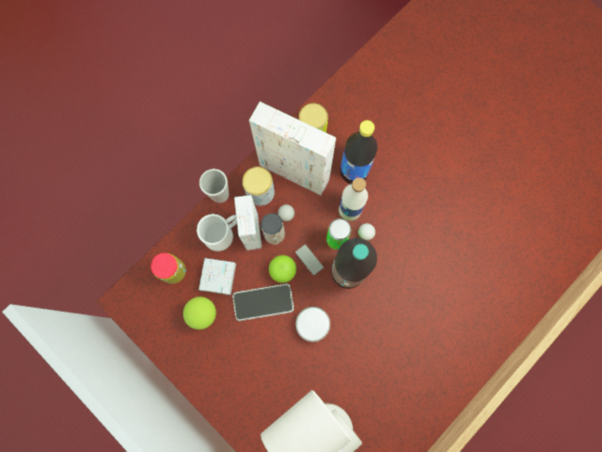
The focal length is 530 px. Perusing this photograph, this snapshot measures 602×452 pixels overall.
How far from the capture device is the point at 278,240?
4.477 ft

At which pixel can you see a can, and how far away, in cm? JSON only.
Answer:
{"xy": [312, 324], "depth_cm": 132.2}

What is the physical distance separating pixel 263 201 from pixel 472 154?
58.3 centimetres

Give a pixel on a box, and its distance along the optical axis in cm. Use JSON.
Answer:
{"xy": [217, 276], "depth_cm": 135.7}

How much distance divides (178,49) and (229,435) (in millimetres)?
1730

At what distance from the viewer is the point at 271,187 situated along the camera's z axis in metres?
1.34

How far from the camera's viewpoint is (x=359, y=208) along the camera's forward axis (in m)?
1.30

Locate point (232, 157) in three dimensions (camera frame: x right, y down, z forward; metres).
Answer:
(-0.290, -0.290, 2.270)

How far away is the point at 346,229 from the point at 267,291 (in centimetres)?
26.8

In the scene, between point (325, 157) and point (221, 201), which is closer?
point (325, 157)

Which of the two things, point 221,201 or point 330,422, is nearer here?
point 330,422

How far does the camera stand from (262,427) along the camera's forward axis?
1303mm

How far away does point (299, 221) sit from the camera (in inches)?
55.68

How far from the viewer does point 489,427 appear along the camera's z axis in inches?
79.96

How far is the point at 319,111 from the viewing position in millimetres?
1364

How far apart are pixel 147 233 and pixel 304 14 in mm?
1200

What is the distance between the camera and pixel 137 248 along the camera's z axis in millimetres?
2187

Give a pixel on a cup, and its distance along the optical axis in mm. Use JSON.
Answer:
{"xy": [214, 185], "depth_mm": 1416}

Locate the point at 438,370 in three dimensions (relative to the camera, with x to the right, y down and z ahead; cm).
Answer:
(34.3, 36.0, 133.0)

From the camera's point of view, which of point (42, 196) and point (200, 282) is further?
point (42, 196)
